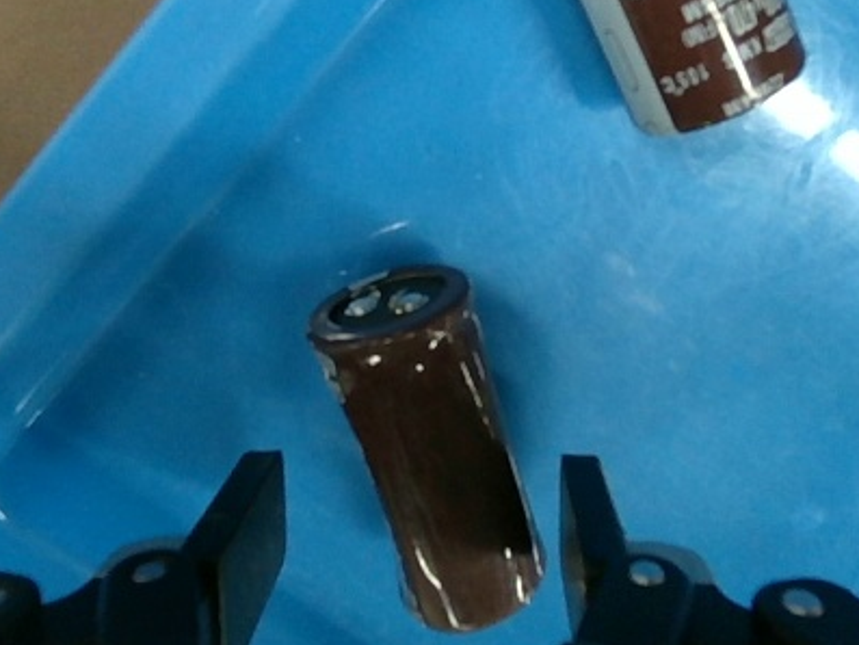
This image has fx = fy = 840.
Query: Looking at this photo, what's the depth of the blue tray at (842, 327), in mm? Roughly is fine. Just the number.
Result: 173
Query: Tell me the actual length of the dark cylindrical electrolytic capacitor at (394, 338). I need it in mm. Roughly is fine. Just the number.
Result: 64
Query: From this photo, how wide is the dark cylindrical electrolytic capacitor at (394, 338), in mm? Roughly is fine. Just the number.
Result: 23
